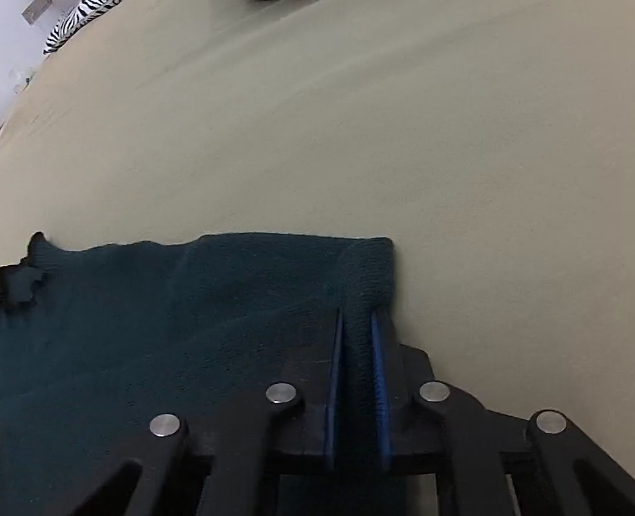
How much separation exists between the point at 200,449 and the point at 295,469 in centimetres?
2.0

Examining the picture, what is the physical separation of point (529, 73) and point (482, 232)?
0.090 meters

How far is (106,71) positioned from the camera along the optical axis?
407mm

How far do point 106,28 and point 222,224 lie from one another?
788mm

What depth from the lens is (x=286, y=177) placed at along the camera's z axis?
0.559ft

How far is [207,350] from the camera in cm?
14.3

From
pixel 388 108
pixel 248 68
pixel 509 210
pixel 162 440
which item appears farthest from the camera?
pixel 248 68

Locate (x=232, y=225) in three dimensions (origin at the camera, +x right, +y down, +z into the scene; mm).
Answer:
(-39, -14, 169)

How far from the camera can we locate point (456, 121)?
14.7 centimetres

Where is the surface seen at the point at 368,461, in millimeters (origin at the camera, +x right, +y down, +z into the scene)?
(14, 61, 101)

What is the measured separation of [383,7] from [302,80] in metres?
0.076

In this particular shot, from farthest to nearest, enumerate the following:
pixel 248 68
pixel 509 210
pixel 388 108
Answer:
pixel 248 68 > pixel 388 108 > pixel 509 210

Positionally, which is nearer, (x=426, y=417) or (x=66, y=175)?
(x=426, y=417)

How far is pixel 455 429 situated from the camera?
0.068 m

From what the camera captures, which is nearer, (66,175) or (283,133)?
(283,133)

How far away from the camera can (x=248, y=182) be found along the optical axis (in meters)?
0.179

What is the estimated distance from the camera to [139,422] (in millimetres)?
143

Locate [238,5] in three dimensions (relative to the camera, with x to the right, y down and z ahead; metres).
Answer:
(-0.088, -0.253, 0.320)

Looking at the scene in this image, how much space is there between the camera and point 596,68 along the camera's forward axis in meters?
0.127

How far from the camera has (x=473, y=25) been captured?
167mm

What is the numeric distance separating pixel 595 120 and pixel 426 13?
122mm

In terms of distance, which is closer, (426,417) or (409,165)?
(426,417)
